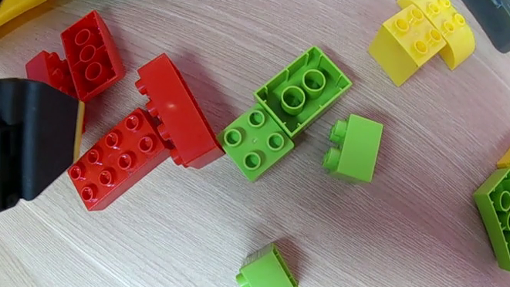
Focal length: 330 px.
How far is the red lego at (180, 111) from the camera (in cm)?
17.7
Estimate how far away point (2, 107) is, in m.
0.120
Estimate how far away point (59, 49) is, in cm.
21.9
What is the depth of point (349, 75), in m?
0.183
